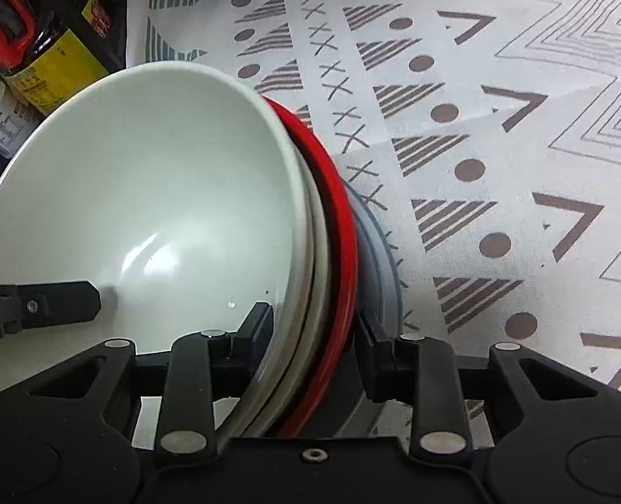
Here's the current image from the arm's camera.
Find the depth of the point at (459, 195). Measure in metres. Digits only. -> 0.242
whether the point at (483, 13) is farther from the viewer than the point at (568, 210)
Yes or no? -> Yes
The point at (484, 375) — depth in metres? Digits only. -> 0.089
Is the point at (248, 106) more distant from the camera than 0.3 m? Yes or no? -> No
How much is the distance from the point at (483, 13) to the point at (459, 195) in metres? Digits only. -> 0.162
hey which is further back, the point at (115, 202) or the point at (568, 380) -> point at (115, 202)
